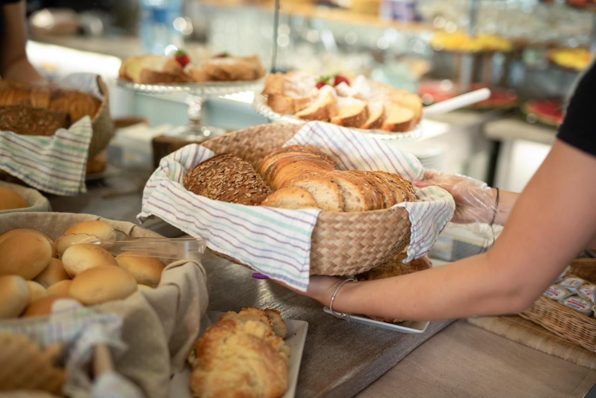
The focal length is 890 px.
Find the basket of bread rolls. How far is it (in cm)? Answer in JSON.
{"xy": [296, 200], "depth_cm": 112.0}
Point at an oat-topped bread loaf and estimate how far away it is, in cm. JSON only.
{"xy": [328, 183], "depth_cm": 113.2}
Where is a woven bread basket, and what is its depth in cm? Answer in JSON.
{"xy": [330, 229], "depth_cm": 107.9}
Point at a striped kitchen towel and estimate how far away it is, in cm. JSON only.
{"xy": [287, 227], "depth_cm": 107.2}
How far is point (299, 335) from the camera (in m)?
1.13
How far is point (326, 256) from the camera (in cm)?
109.4
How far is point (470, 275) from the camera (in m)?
1.02
